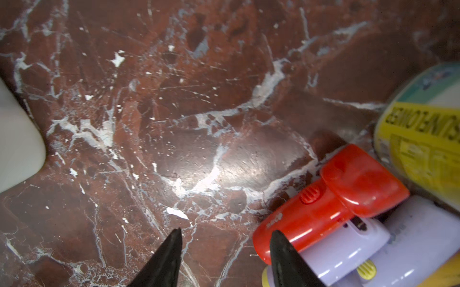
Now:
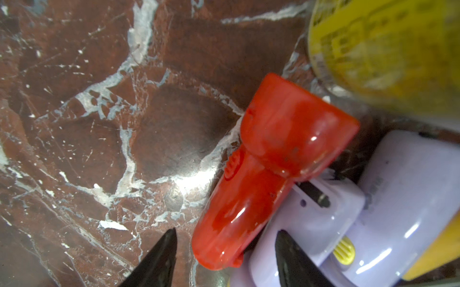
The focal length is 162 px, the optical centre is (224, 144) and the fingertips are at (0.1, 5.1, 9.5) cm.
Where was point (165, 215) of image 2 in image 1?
[226, 215]
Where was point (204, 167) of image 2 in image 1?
[272, 187]
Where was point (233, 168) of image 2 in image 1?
[314, 197]
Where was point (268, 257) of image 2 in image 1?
[316, 261]
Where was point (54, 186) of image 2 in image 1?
[142, 172]
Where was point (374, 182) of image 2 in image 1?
[399, 226]
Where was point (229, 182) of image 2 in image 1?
[306, 205]
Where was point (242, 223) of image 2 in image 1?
[309, 235]
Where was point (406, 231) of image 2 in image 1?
[414, 265]
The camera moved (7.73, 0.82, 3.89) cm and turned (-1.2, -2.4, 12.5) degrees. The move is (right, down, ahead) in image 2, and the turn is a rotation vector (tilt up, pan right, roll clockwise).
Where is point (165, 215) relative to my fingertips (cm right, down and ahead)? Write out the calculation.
Same point in image 1: (226, 215)
Lens distortion: small
Corrected for the turn = (226, 215) rotated by (1.2, 2.4, -12.5) degrees = (248, 208)
Disparity in x = 248 - 165 = 83 px
Pixels from centre = 248 - 224 = 24 px
Depth = (focal length · move right - pixels from centre · move ahead) / disparity = (162 · 7.73 - 24 · 3.89) / 83 = (1252.26 - 93.36) / 83 = 1158.9 / 83 = 14.0 cm
Right of the camera ≈ -5.1 cm
Down from the camera ≈ 5.8 cm
Offset = (right, down, depth) - fingertips = (-5.1, 5.8, 14.0) - (0.1, 5.1, 9.5) = (-5.2, 0.7, 4.5) cm
Would closing now pinch that exact spot? no
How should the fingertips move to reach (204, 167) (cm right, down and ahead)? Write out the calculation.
Same point in image 1: (272, 187)
Lens distortion: small
Corrected for the turn = (272, 187) rotated by (1.2, 2.4, -12.5) degrees = (287, 172)
Disparity in x = 287 - 204 = 83 px
Pixels from centre = 287 - 224 = 63 px
Depth = (focal length · move right - pixels from centre · move ahead) / disparity = (162 · 7.73 - 63 · 3.89) / 83 = (1252.26 - 245.07) / 83 = 1007.19 / 83 = 12.1 cm
Right of the camera = (x - centre x) · depth / focal length = (204 - 224) · 12.1 / 162 = -1.5 cm
Down from the camera = (y - centre y) · depth / focal length = (167 - 144) · 12.1 / 162 = 1.7 cm
Offset = (right, down, depth) - fingertips = (-1.5, 1.7, 12.1) - (0.1, 5.1, 9.5) = (-1.6, -3.4, 2.6) cm
Would closing now pinch that exact spot? no
